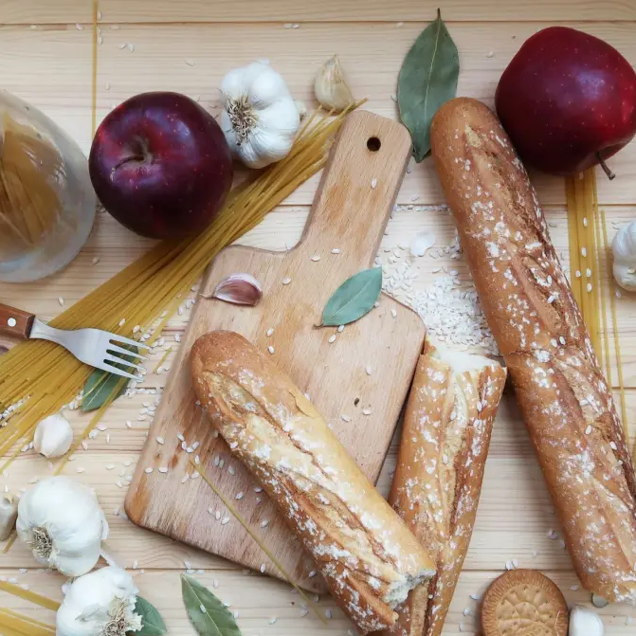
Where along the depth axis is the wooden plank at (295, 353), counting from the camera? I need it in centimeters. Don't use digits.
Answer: forty-six centimetres
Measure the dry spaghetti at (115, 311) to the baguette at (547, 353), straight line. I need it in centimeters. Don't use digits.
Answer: twenty-two centimetres
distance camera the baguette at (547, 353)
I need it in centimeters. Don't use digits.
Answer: forty-four centimetres
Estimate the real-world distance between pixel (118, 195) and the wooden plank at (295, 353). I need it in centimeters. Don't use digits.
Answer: twelve centimetres
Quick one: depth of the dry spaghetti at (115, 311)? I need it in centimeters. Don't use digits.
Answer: forty-seven centimetres
